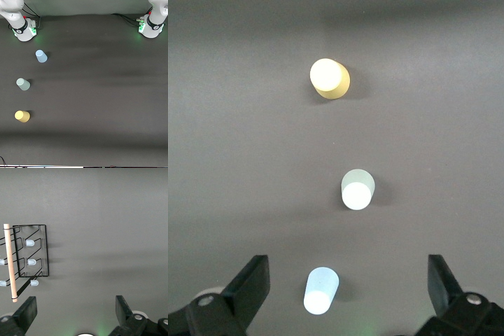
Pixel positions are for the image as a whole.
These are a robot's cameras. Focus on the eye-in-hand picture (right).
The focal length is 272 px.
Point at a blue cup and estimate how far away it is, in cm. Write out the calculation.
Position in the image: (321, 290)
Endpoints: (312, 314), (327, 267)
Size in the image = √((327 − 312)² + (314 − 267)²) = 49 px
Actual size ≈ 10.6 cm
Depth = focal length × actual size / size in the image = 272 × 10.6 / 49 = 58.8 cm
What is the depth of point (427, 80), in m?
0.562
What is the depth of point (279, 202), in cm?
62.0
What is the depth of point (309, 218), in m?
0.625
